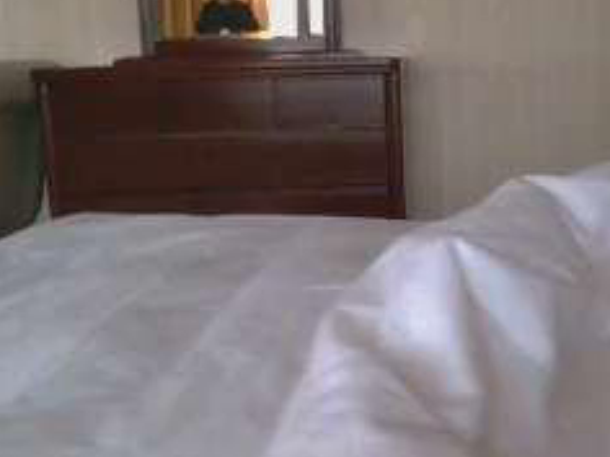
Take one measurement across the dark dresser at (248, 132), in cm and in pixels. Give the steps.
Physical span ~ 111.8 cm
Opposite edges: (45, 132), (399, 132)
Apparent span = 399 - 45 = 354 px
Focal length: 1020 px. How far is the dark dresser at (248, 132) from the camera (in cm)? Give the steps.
Depth = focal length * physical span / apparent span = 1020 * 111.8 / 354 = 322.1 cm
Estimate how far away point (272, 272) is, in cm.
133.3
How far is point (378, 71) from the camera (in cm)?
315.8
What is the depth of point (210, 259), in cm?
142.3
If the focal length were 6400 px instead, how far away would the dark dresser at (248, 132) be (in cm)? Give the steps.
Depth = focal length * physical span / apparent span = 6400 * 111.8 / 354 = 2021.2 cm
